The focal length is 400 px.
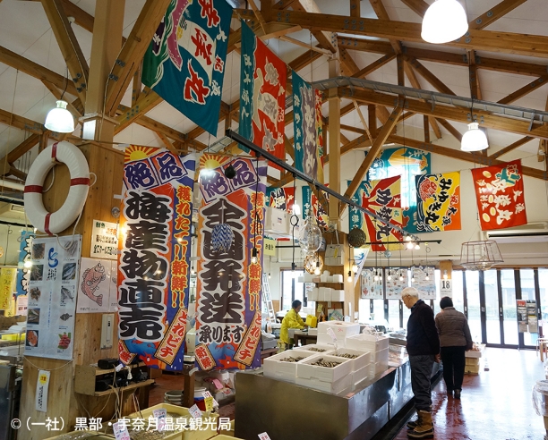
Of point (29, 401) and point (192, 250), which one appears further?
point (192, 250)

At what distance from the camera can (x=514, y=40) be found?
4496 millimetres

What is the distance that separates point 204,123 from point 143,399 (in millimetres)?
2735

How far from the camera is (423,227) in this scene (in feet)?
32.9

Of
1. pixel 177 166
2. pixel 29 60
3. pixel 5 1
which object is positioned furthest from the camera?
pixel 29 60

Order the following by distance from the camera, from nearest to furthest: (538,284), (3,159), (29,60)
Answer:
(29,60)
(3,159)
(538,284)

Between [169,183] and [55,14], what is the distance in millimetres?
1981

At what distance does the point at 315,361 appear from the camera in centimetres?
420

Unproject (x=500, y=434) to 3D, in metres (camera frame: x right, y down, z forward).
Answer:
(2.79, 2.63, 4.96)

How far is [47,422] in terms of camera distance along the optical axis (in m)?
3.21

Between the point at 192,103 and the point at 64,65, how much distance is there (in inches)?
205

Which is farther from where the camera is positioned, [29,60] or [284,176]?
[284,176]

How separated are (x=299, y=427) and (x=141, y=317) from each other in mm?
1806

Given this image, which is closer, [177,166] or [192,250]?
[177,166]

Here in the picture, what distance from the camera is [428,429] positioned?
4.87 metres

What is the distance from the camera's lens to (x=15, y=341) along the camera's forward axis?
653 centimetres

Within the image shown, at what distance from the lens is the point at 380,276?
15.5m

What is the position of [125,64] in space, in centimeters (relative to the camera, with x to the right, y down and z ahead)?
(-132, -139, 361)

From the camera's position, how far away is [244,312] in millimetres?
4336

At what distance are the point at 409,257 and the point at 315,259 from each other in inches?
332

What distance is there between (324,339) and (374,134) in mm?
7124

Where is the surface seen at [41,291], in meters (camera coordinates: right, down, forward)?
(-1.98, 0.61, 3.44)

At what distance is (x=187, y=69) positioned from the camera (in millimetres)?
3824
